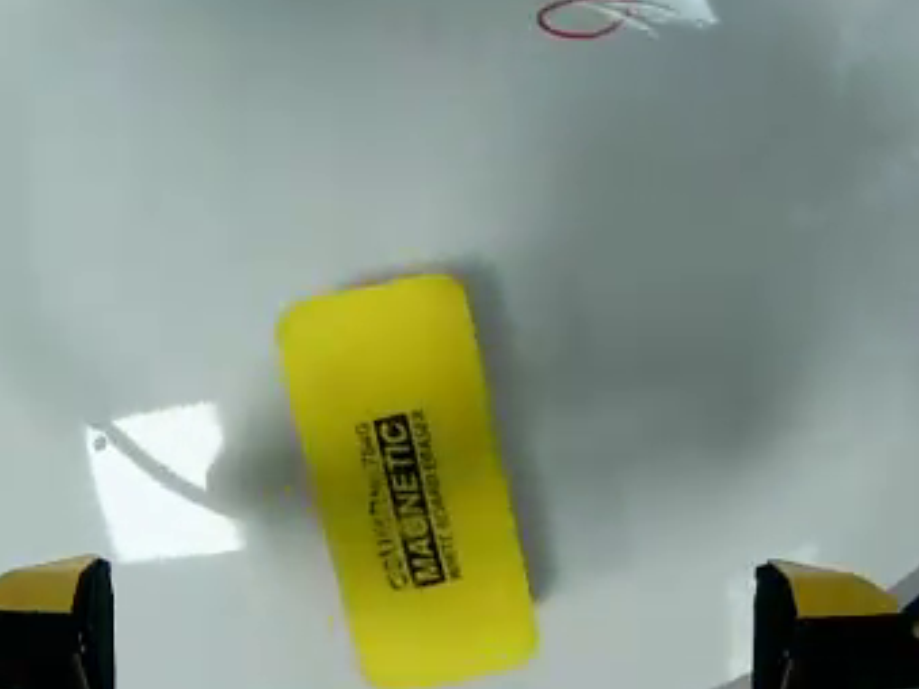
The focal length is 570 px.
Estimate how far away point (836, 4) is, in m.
0.193
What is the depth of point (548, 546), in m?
0.166
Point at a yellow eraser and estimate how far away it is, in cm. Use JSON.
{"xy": [380, 359], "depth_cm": 13.9}
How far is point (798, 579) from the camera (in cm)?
7.7
